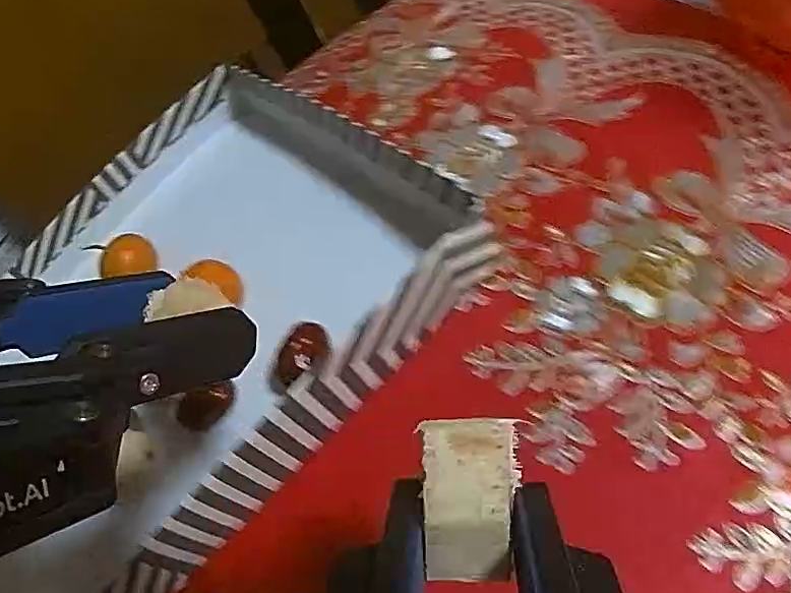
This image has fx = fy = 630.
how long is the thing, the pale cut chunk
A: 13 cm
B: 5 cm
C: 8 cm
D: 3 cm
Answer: D
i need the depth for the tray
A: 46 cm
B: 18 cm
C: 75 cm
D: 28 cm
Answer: D
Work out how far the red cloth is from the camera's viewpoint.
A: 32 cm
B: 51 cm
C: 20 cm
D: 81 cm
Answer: C
